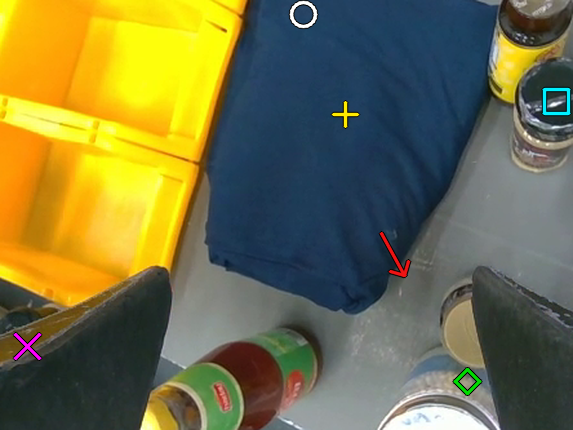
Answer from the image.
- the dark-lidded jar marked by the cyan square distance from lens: 0.238 m.
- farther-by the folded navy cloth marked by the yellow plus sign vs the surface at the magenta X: 0.256 m.
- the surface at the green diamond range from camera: 0.245 m.
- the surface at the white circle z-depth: 0.372 m.
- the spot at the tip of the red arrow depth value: 0.361 m.
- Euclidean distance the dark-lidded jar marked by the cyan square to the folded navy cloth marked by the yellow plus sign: 0.143 m.
